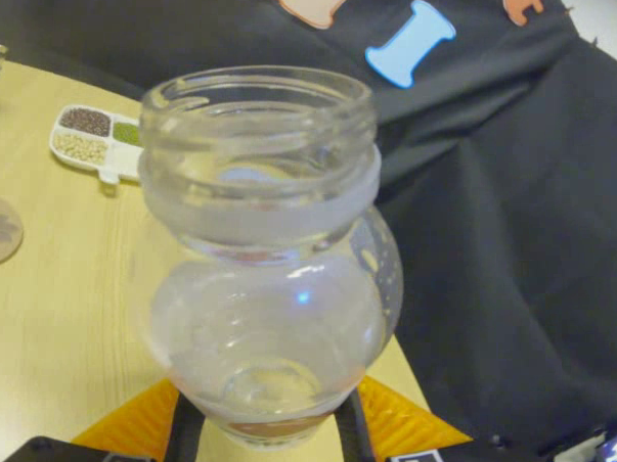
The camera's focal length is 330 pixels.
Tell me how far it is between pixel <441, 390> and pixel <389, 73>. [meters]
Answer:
Roughly 0.984 m.
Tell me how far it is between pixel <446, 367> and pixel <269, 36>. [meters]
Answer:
Roughly 1.046 m.
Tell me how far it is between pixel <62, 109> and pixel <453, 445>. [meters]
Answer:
Roughly 0.532 m.
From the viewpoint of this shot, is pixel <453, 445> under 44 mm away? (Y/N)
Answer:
N.
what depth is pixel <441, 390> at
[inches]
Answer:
Depth: 32.0 in.
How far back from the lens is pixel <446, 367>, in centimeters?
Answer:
Close to 82.2 cm.
